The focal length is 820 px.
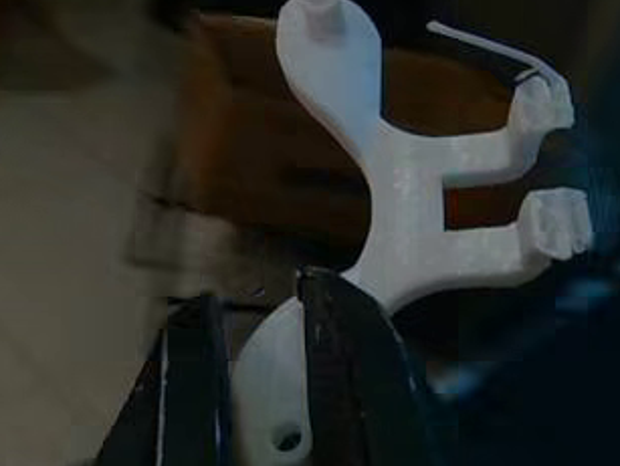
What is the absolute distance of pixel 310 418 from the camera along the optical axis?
0.092 metres

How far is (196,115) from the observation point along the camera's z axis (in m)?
0.983

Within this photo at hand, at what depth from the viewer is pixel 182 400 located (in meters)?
0.084

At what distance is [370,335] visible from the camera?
0.091 metres

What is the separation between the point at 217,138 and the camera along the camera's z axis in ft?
3.064

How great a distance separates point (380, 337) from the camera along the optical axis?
3.68 inches

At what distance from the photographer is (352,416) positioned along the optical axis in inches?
3.16

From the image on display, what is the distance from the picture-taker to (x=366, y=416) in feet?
0.257
